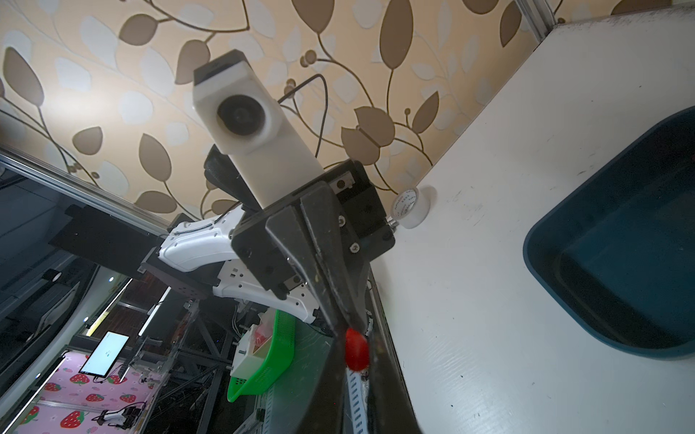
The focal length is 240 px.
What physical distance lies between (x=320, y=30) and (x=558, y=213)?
586 mm

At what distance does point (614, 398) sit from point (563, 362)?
46mm

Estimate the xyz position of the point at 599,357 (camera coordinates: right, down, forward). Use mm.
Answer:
(273, 151, 269)

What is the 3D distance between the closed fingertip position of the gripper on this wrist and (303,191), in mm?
106

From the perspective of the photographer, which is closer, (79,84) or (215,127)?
(215,127)

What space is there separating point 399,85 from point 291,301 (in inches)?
22.27

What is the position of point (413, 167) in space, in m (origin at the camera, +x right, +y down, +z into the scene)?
(0.189, -0.132, 0.763)

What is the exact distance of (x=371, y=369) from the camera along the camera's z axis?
8.1cm

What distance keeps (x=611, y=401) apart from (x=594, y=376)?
21 mm

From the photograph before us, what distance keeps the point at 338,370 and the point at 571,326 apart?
0.364 metres

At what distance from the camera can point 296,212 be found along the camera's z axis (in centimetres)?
15.6

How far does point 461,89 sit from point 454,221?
37.3cm

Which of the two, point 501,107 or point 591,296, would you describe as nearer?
point 591,296

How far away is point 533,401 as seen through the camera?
296mm

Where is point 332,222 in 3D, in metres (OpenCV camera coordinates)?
(-0.012, 0.005, 0.143)

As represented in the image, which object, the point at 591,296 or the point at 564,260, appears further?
the point at 564,260

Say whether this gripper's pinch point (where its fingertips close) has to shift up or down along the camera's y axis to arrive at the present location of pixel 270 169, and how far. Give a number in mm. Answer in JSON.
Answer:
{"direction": "up", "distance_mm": 79}

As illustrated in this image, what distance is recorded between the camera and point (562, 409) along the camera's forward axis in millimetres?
273

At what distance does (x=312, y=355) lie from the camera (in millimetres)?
706

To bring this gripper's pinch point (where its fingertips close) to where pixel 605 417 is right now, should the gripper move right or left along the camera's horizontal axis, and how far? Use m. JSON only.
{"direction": "right", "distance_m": 0.256}

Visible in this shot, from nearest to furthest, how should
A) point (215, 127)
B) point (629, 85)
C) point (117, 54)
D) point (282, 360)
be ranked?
point (215, 127) → point (629, 85) → point (117, 54) → point (282, 360)

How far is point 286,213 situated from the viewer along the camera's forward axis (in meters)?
0.156

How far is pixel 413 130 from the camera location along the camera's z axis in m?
0.710

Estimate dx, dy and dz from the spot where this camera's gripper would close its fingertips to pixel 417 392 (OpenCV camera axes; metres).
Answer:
(0.109, 0.236, 0.320)

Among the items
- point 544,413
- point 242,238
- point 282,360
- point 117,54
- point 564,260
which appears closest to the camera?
point 242,238

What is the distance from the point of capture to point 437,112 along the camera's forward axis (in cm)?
69.4

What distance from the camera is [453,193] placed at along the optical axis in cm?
57.3
